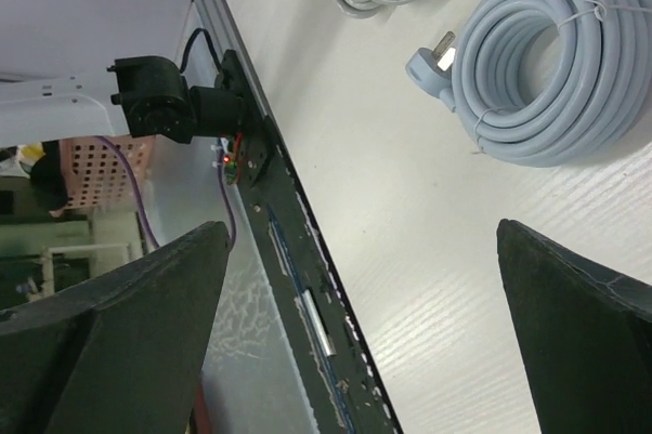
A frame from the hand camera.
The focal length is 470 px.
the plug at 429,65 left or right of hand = Right.
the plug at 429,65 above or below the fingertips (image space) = Above.
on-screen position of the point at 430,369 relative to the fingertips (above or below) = Below.
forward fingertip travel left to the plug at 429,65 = 17 centimeters.
